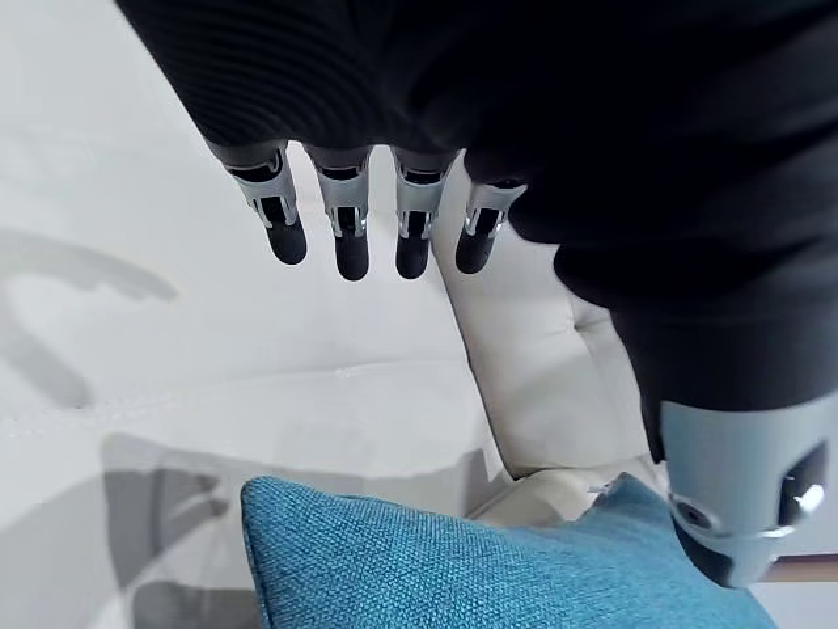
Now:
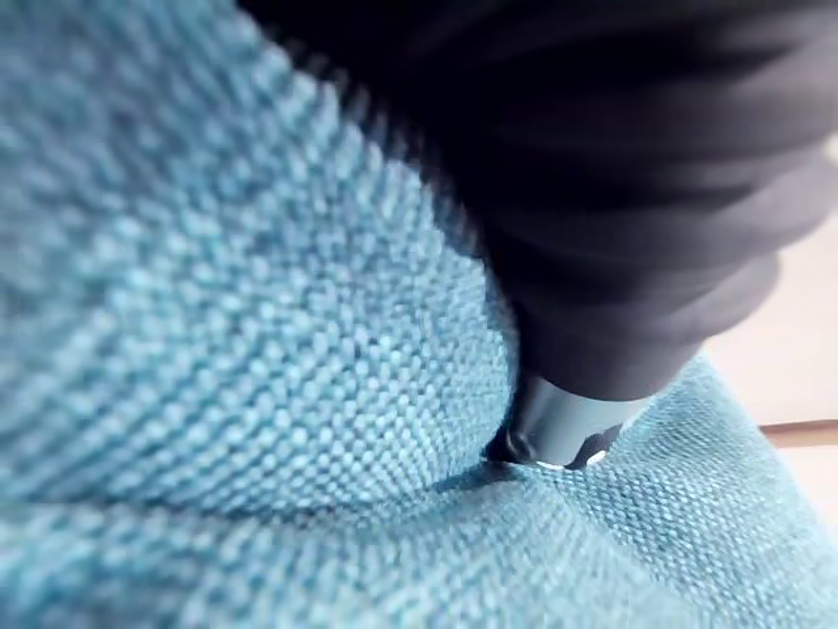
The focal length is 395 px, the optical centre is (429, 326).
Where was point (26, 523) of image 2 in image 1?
out of view
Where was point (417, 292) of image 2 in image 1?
out of view
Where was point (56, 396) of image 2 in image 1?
out of view
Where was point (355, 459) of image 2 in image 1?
out of view
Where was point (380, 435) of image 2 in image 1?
out of view
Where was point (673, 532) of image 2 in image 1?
out of view
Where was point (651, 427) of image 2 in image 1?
out of view
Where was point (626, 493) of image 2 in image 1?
out of view
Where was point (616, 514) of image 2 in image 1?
out of view
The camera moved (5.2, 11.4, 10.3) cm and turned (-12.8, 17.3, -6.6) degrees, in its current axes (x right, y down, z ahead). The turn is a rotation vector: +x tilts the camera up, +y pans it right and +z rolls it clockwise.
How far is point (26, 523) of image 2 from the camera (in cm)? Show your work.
Match in image 1: out of view, so can't triangulate
Depth by eye ≈ 4.0 cm
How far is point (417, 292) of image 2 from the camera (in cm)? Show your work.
Match in image 1: out of view, so can't triangulate
Depth by eye ≈ 6.5 cm
